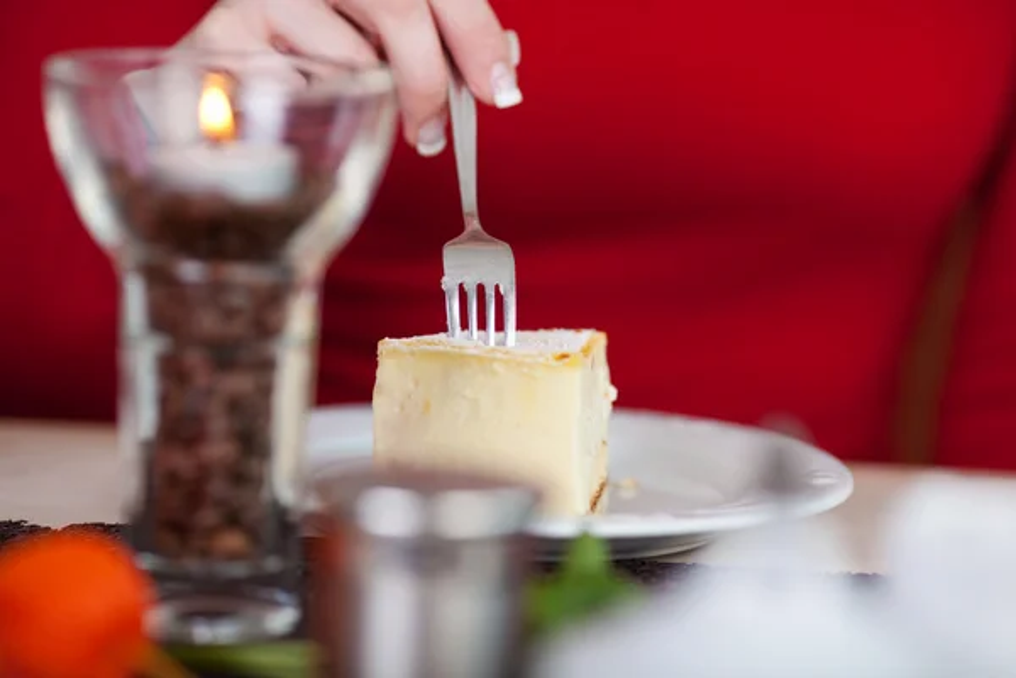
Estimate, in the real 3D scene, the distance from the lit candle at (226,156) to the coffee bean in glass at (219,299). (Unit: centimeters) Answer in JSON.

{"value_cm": 3.5}

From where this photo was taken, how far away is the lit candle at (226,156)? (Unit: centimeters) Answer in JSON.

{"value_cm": 53.9}

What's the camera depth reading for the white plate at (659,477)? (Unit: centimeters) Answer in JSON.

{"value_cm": 80.3}

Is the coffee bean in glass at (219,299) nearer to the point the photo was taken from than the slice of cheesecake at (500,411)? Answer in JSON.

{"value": true}

